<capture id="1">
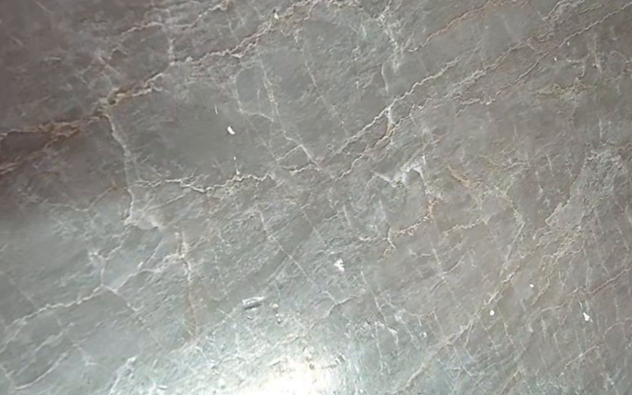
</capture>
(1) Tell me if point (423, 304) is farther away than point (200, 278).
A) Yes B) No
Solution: A
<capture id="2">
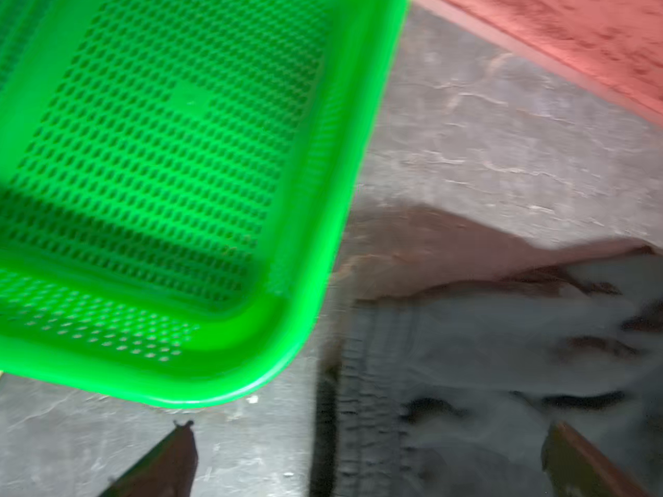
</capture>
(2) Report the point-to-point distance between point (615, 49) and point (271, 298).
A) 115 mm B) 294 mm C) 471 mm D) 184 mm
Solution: C
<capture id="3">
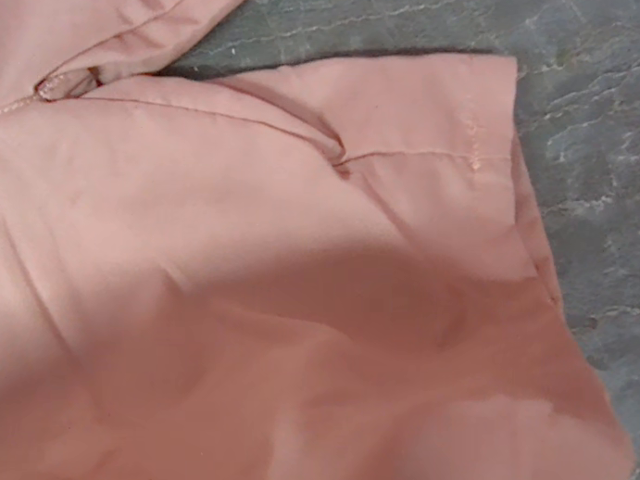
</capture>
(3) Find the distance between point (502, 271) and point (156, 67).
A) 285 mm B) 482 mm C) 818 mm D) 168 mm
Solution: D
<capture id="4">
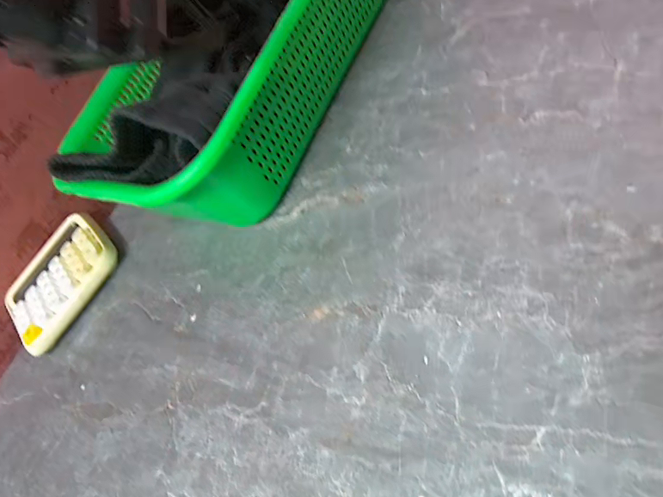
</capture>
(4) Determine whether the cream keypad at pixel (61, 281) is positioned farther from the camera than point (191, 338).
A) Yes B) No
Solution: A
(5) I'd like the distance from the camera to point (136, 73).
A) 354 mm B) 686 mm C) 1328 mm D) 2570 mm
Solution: B
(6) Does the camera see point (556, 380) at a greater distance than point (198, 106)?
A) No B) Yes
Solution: A
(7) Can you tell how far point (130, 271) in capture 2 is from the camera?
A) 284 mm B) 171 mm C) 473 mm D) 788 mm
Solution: A
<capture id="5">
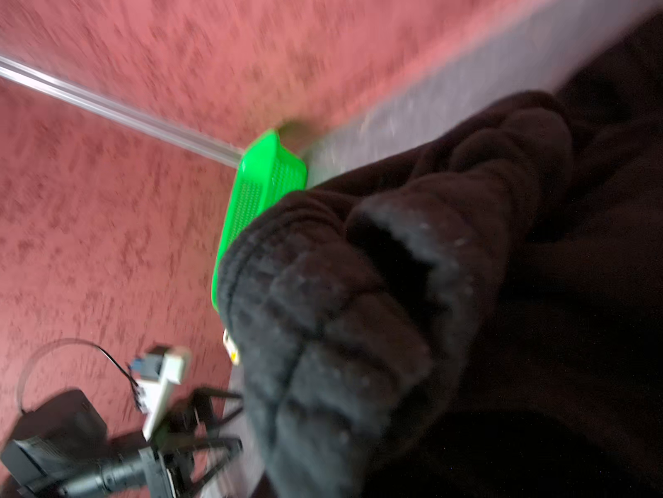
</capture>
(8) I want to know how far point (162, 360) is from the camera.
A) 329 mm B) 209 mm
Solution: A
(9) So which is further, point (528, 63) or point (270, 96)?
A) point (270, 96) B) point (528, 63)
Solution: A
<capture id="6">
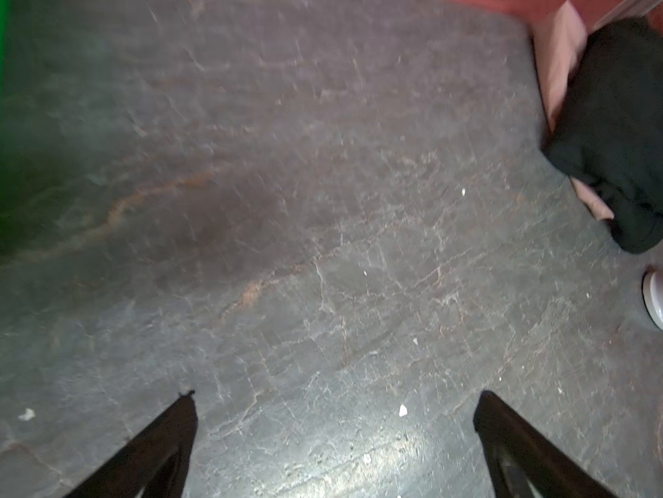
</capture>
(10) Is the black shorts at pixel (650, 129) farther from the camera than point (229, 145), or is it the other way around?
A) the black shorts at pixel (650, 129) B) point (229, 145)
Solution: A
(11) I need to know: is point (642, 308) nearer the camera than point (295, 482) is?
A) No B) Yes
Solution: A
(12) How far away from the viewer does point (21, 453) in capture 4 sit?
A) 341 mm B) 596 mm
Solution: B
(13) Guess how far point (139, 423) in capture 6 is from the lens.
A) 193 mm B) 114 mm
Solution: A
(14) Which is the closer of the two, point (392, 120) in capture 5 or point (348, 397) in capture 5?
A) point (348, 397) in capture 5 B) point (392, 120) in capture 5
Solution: A
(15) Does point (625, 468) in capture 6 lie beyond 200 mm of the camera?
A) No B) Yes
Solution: B
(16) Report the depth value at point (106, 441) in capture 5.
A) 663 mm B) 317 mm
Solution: B
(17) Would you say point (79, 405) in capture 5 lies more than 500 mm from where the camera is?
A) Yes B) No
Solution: B
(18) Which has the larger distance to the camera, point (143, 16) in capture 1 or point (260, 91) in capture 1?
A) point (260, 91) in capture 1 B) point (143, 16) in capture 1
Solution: A
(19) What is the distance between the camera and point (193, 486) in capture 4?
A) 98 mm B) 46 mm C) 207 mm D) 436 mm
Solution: D
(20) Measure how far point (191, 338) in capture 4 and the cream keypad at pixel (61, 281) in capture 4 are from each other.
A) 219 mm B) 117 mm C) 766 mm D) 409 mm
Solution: A
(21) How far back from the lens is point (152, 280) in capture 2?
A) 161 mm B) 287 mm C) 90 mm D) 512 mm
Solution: B
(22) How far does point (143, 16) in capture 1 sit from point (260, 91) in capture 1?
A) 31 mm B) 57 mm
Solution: B
